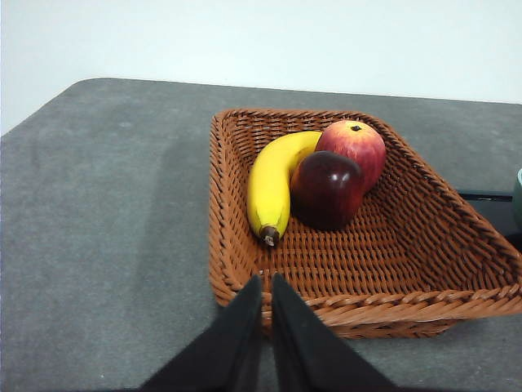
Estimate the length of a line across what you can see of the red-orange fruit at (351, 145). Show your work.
Physical size: about 6.5 cm
Opposite edges: (330, 126), (381, 172)
Apparent size = sqrt((381 - 330)^2 + (172 - 126)^2) = 69 px
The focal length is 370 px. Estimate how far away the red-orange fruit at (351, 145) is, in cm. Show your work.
Depth = focal length * physical size / apparent size = 370 * 6.5 / 69 = 34.9 cm
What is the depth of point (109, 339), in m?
0.233
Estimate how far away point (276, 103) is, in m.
0.640
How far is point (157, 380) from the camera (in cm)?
6.9
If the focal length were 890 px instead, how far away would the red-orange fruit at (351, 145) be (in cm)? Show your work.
Depth = focal length * physical size / apparent size = 890 * 6.5 / 69 = 83.8 cm
